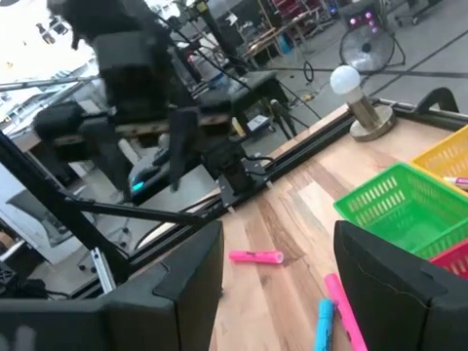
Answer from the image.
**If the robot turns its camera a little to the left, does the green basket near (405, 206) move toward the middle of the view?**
No.

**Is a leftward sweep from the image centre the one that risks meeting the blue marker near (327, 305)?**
No.

